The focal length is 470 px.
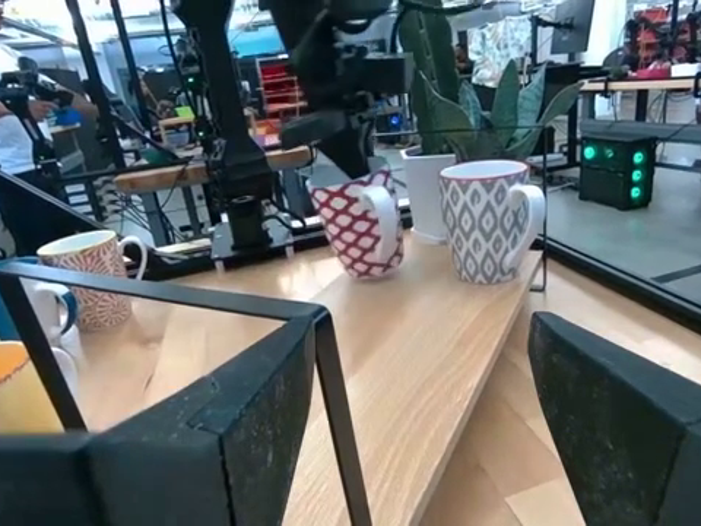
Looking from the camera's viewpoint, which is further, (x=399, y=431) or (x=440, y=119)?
(x=440, y=119)

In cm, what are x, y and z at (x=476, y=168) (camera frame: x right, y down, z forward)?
(12.1, -9.0, 44.7)

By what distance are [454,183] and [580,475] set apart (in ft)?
1.17

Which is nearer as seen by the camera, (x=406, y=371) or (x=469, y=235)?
(x=406, y=371)

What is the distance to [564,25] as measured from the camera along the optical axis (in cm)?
333.4

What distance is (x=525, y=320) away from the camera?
457mm

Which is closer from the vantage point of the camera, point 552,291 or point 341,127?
point 341,127

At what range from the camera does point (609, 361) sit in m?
0.08

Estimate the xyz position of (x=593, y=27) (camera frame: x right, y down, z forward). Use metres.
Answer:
(1.720, -1.668, 3.251)

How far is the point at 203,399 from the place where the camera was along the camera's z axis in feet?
0.23

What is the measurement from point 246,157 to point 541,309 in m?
0.45

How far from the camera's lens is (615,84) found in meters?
2.83

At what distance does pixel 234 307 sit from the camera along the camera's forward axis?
0.530 feet

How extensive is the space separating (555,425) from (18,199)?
73.7 centimetres

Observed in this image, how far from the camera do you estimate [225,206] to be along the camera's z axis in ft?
2.36

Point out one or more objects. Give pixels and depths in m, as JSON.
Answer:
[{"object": "grey-patterned mug", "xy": [488, 219], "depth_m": 0.415}, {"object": "red-and-white patterned mug", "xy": [362, 227], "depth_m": 0.473}]

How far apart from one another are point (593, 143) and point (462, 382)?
10.846 ft

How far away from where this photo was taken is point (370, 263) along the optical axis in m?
0.49
